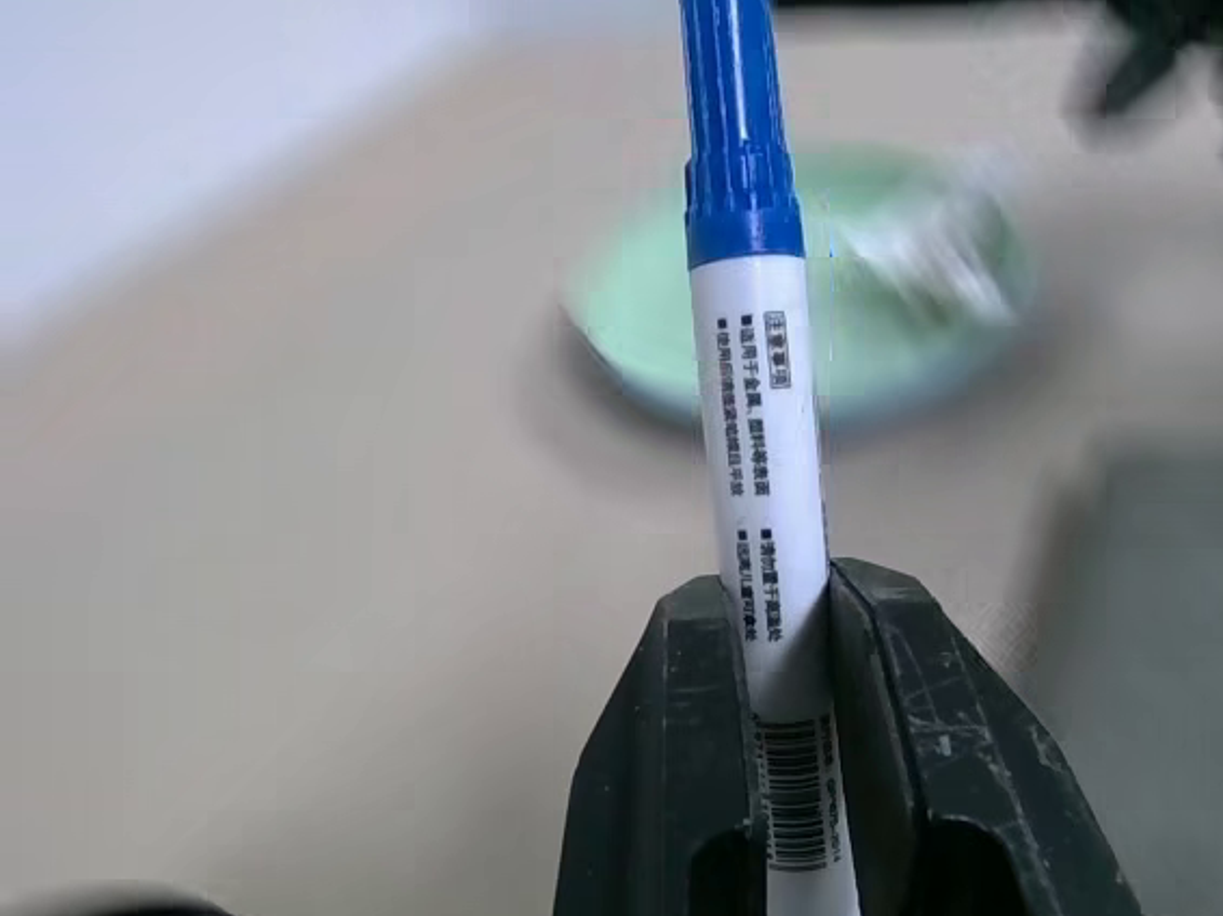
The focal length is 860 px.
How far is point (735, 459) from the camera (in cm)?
9.4
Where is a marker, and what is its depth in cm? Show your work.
Location: (746, 251)
Edge pixels: (714, 493), (820, 484)
Span in the image = sqrt((820 - 714)^2 + (493 - 484)^2) = 106 px
True span ≈ 1.2 cm
Distance from the camera = focal length * true span / span in the image = 860 * 1.2 / 106 = 9.7 cm
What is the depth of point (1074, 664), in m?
0.240
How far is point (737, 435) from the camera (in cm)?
9.4
